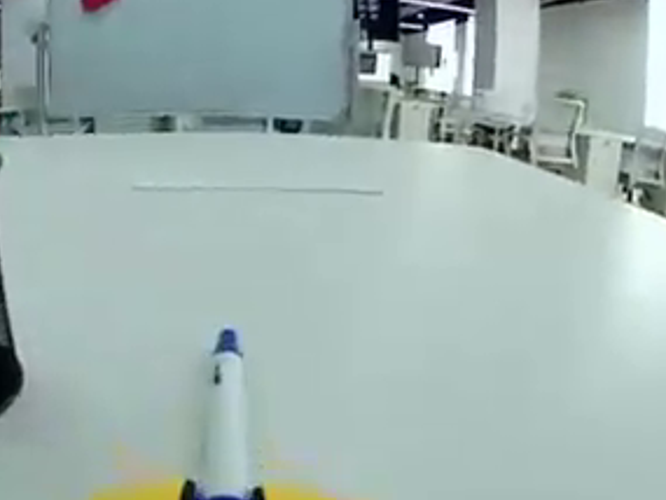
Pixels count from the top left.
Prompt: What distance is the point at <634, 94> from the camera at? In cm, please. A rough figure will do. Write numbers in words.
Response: Four hundred forty centimetres

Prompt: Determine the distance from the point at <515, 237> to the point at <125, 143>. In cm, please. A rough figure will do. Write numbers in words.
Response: Seventy-three centimetres

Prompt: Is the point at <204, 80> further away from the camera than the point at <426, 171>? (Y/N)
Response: Y

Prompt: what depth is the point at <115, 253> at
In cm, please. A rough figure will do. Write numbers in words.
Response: Thirty-three centimetres

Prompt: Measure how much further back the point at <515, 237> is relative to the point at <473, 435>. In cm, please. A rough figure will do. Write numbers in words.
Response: Twenty-six centimetres

